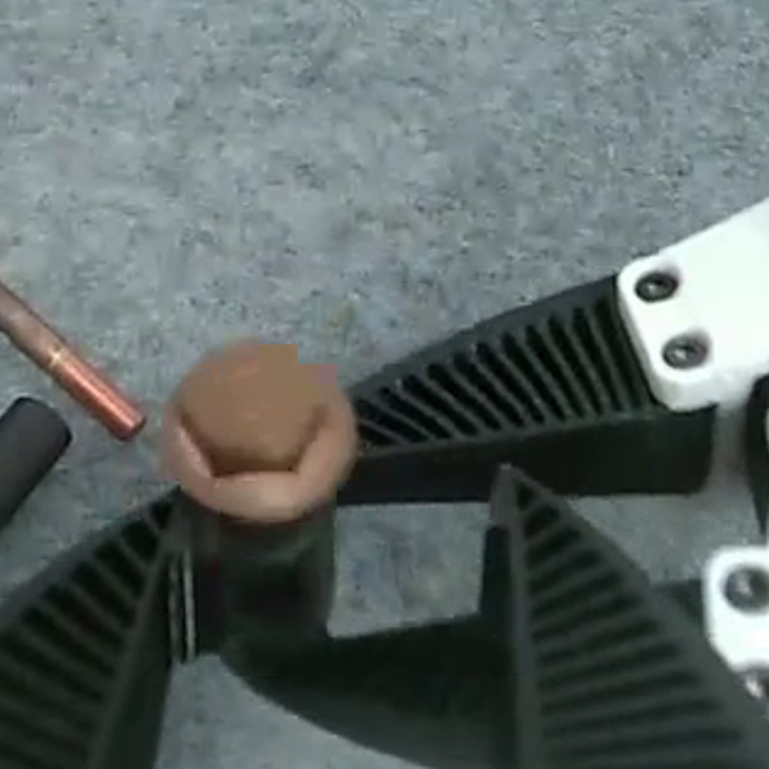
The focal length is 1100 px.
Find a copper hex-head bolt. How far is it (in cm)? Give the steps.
Location: (257, 421)
Edge pixels: (179, 389), (345, 476)
Apparent size = sqrt((345 - 179)^2 + (476 - 389)^2) = 187 px
Real size ≈ 2.1 cm
Depth = focal length * real size / apparent size = 1100 * 2.1 / 187 = 12.4 cm
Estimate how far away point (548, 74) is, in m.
0.447
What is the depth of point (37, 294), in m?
0.317
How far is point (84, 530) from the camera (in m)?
0.278
